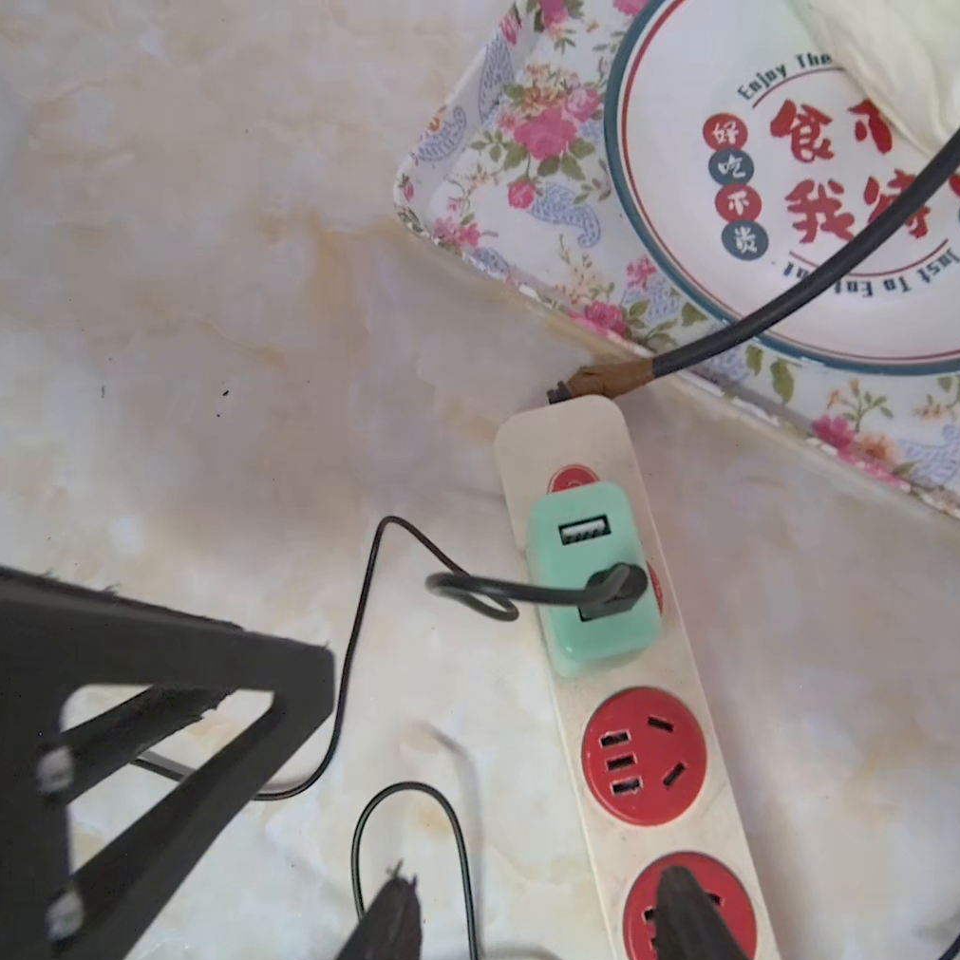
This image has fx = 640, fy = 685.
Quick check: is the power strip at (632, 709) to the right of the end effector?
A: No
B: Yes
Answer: B
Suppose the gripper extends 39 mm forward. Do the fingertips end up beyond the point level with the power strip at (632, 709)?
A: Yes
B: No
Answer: B
